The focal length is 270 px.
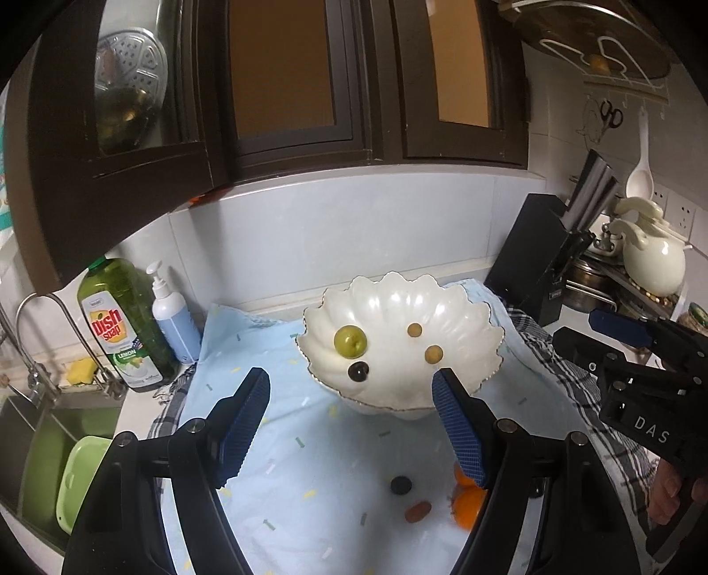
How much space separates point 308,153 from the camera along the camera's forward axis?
18.72 inches

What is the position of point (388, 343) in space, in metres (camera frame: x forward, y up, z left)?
(0.418, -0.067, -0.059)

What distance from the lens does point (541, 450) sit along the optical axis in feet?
0.20

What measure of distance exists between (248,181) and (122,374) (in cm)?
39.1

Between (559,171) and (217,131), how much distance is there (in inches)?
28.33

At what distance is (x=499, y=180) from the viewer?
45.0cm

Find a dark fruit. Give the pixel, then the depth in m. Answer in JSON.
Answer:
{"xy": [400, 485], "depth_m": 0.230}

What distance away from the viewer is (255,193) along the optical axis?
364mm

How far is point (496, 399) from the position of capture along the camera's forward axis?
30.9 cm

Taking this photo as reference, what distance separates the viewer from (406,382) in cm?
35.2

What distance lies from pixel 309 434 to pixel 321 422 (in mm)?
23

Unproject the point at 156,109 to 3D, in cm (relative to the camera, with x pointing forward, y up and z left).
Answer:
(23.0, 26.4, 26.7)

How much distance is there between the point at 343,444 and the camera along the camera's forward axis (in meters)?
0.28

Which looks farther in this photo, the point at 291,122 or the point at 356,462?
the point at 291,122

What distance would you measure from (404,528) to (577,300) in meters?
0.55

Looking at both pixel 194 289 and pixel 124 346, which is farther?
pixel 194 289

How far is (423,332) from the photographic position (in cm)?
42.9

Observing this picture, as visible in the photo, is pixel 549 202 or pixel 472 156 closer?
pixel 549 202
